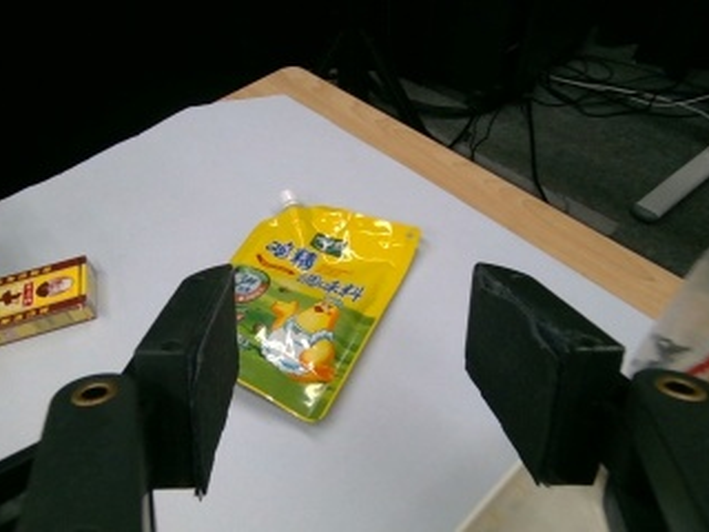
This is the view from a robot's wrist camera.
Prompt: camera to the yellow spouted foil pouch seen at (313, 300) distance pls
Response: 39.8 cm, roughly.

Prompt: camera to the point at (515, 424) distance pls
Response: 8.5 cm, roughly.

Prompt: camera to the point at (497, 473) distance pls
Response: 33.2 cm, roughly.

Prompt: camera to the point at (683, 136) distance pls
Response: 166.6 cm, roughly.

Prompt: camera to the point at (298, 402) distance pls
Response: 34.6 cm, roughly.

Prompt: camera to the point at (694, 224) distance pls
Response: 141.7 cm, roughly.

